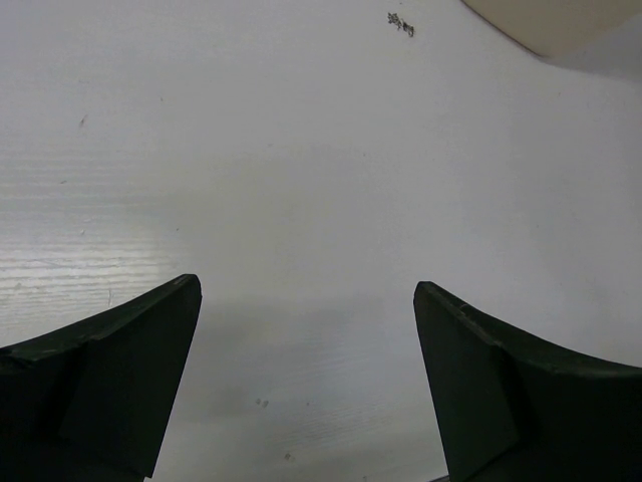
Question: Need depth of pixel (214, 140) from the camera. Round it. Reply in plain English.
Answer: Approximately 0.27 m.

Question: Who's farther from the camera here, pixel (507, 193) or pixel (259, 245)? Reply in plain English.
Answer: It's pixel (507, 193).

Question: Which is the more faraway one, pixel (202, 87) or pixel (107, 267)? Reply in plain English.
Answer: Pixel (202, 87) sits farther back.

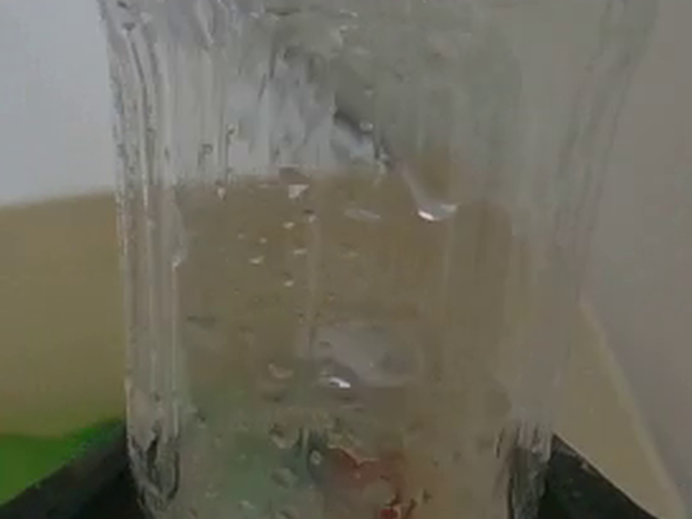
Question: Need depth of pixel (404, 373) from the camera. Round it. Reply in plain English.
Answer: Approximately 0.15 m.

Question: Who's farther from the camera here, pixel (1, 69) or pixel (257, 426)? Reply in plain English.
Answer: It's pixel (1, 69).

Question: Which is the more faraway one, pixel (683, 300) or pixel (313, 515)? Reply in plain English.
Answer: Pixel (683, 300) sits farther back.

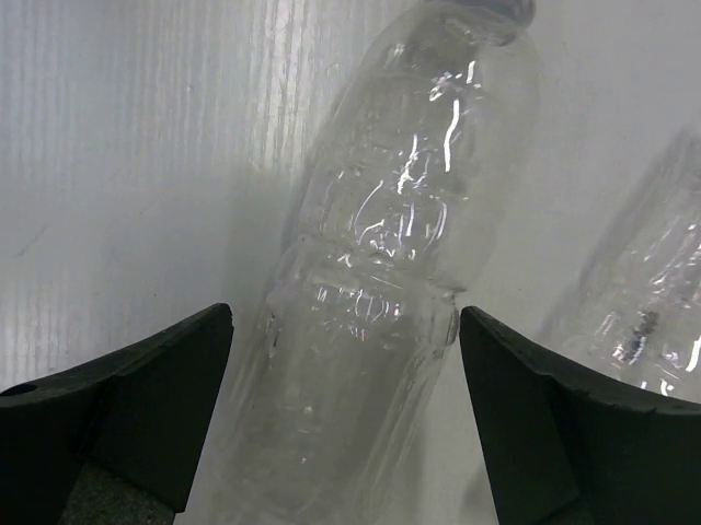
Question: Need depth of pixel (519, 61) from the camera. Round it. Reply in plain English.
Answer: Approximately 0.18 m.

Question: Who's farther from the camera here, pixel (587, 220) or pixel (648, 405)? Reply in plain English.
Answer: It's pixel (587, 220).

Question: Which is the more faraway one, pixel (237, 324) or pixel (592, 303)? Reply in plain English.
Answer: Pixel (592, 303) sits farther back.

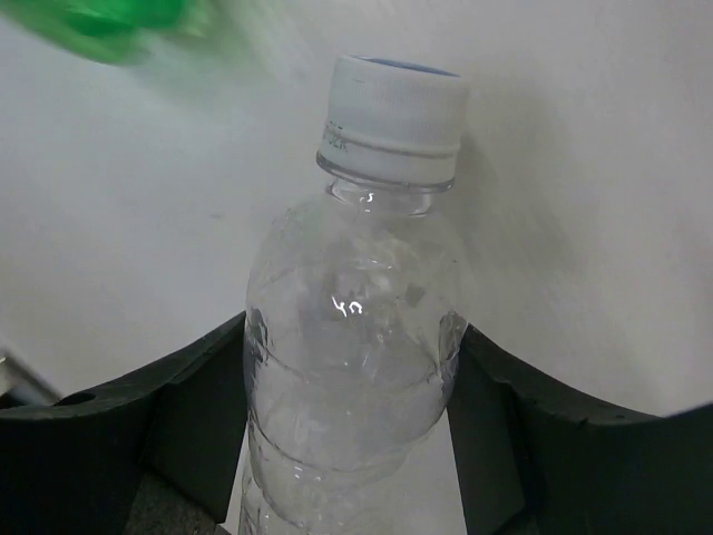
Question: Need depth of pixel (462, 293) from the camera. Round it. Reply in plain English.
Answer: Approximately 0.18 m.

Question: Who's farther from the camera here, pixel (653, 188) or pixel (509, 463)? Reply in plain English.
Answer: It's pixel (653, 188).

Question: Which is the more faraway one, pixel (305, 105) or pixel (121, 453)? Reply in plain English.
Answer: Pixel (305, 105) sits farther back.

